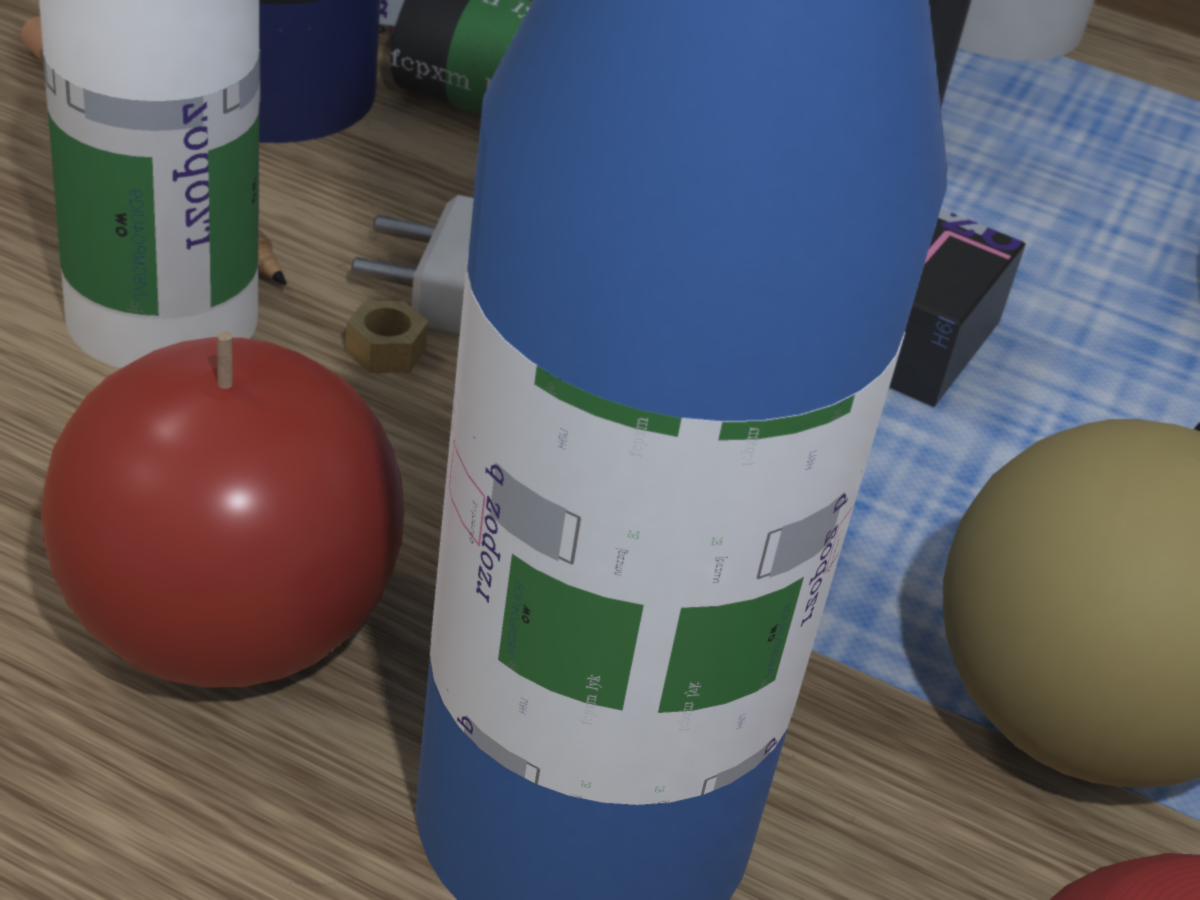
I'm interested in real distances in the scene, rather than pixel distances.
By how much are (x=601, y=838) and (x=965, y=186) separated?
0.921ft

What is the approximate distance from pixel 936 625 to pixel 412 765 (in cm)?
11.3

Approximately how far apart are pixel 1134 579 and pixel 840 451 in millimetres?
85

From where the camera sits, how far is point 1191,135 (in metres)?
0.54

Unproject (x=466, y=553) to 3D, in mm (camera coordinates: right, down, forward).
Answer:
(-19, 15, 256)

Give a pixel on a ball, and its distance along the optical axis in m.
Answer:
(1087, 602), 0.297 m

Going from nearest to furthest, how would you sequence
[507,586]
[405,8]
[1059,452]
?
1. [507,586]
2. [1059,452]
3. [405,8]

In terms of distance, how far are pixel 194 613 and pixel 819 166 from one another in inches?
5.57

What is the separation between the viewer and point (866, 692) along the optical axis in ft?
1.14

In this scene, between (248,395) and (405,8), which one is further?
(405,8)

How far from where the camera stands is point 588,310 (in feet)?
0.70

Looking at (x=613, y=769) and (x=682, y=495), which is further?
(x=613, y=769)

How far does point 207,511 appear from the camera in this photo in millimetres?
290

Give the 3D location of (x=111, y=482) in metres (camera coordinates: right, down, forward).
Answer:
(-0.080, 0.005, 0.293)

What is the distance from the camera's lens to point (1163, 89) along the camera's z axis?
1.838 ft

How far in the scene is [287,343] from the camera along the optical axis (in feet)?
1.34

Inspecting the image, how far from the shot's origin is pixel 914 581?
0.37 meters

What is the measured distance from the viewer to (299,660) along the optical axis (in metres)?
0.31
